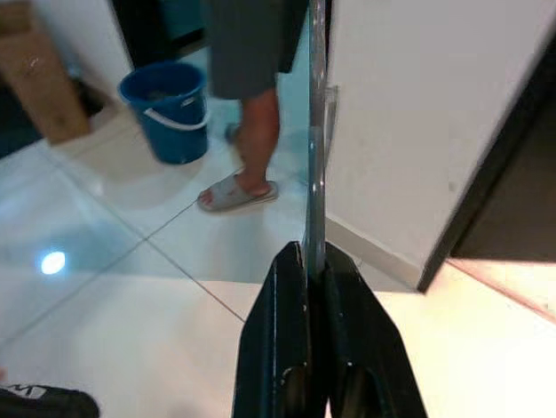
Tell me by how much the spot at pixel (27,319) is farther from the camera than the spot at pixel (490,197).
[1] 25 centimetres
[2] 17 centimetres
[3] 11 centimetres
1
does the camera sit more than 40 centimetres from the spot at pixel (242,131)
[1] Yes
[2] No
1
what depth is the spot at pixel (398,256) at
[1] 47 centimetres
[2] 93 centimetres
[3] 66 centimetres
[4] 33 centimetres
2
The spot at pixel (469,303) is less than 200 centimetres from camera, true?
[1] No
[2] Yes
2
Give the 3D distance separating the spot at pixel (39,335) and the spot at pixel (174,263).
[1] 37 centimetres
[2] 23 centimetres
1
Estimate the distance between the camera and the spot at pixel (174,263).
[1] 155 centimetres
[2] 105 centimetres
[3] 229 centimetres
2
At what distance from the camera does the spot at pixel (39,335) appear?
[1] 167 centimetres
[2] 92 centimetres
2
